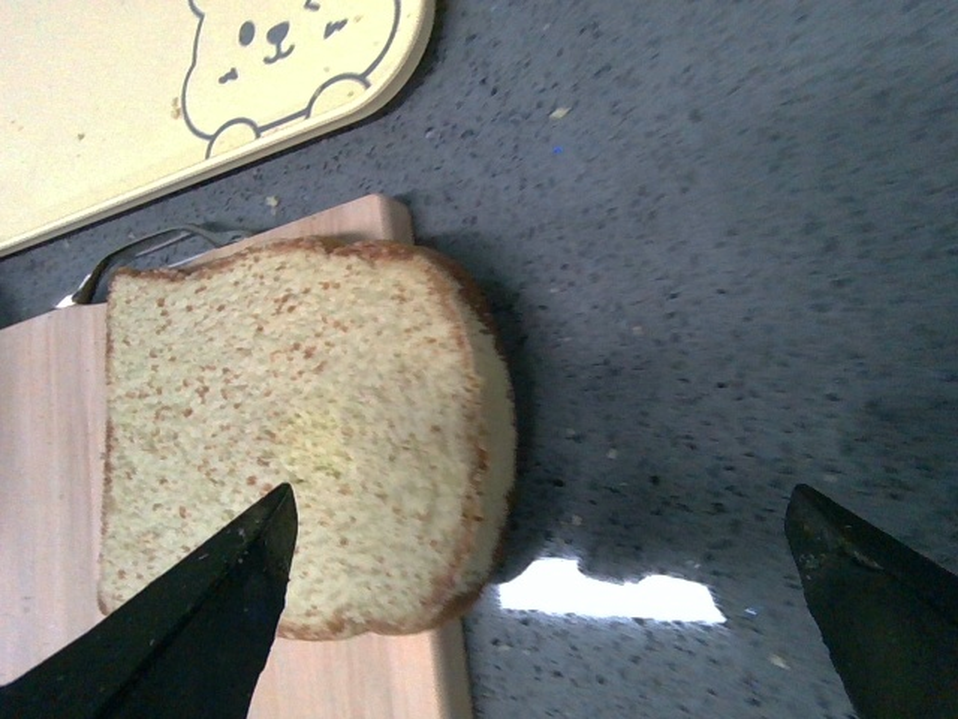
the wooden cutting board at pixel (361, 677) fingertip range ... 9.7 cm.
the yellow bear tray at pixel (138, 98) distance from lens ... 25.1 cm.
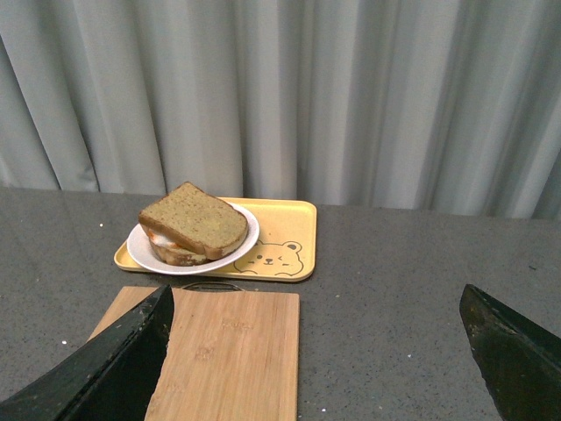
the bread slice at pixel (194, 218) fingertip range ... 44.4 cm.
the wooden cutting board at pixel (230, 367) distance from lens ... 36.7 cm.
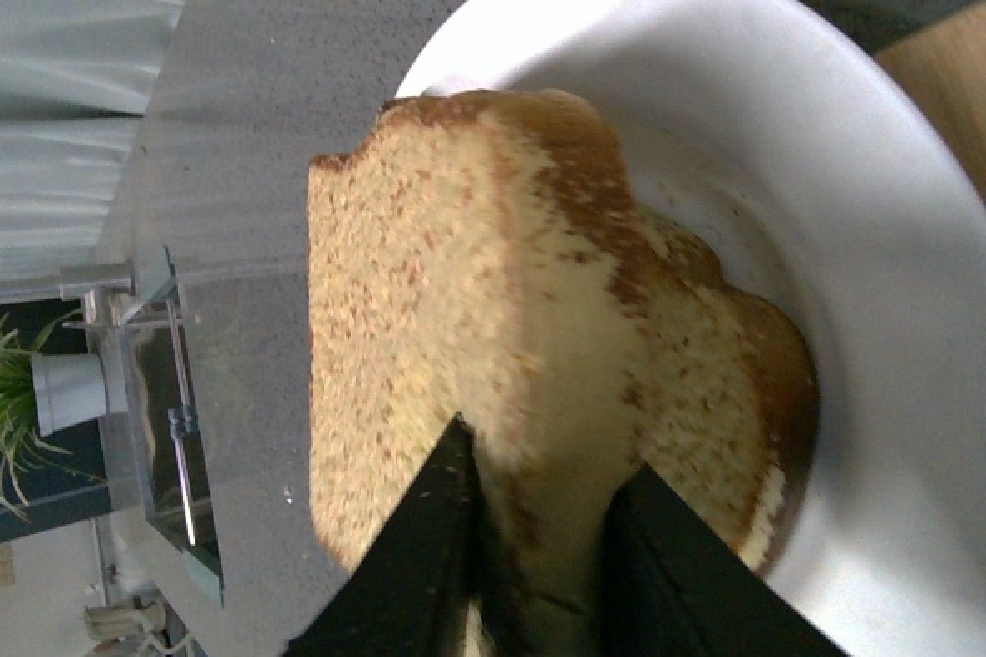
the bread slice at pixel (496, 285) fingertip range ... 2.8 cm.
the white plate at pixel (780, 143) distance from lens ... 10.9 cm.
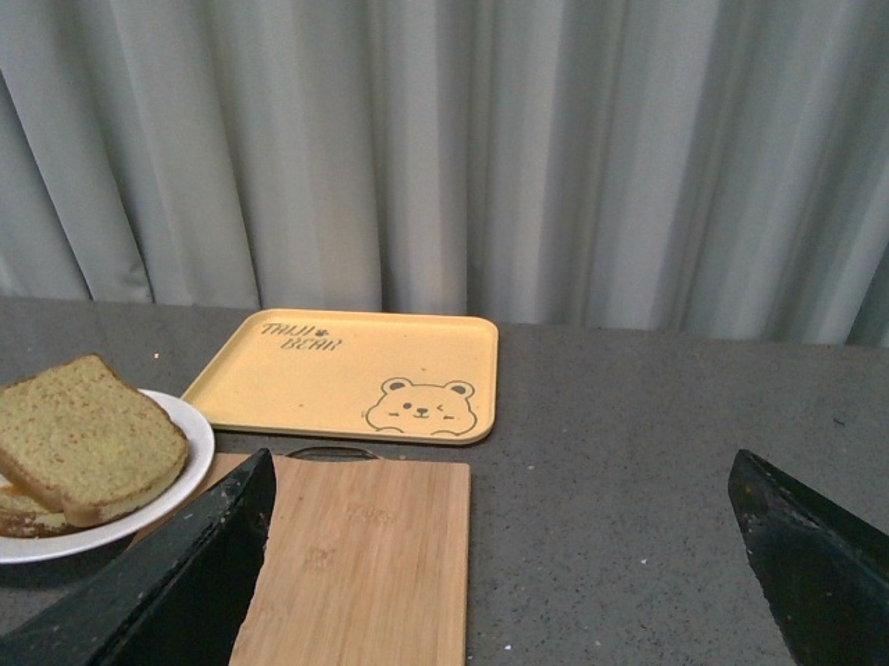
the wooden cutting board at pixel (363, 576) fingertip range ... 30.5 cm.
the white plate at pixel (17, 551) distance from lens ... 36.5 cm.
